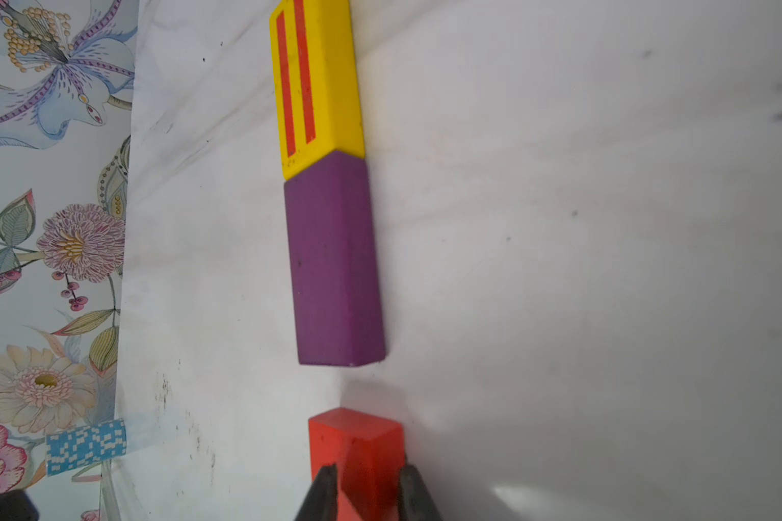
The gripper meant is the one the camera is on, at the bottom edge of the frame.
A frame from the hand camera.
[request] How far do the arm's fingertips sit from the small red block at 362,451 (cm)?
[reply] around 1.1 centimetres
